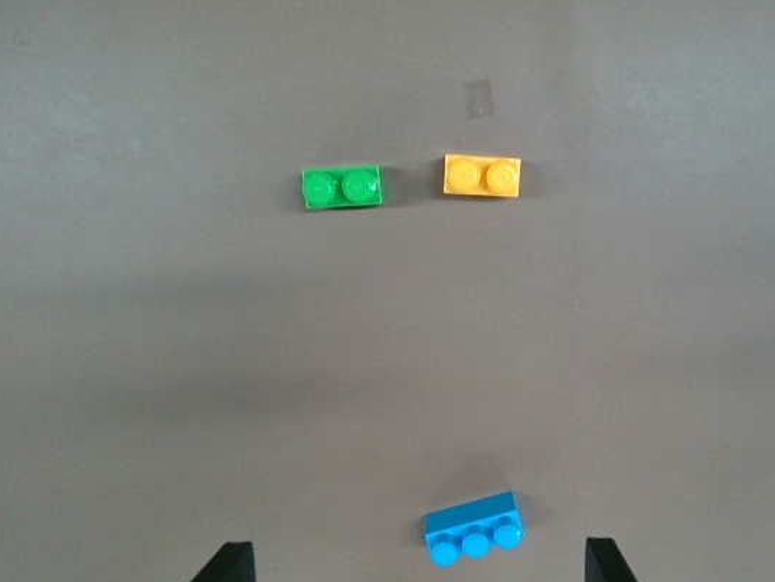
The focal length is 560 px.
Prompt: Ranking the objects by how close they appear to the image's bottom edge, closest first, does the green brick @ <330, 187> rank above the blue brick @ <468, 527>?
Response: No

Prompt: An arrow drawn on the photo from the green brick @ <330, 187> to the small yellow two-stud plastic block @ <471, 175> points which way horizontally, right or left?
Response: Right

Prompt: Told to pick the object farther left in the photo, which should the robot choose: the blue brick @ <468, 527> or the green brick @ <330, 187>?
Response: The green brick

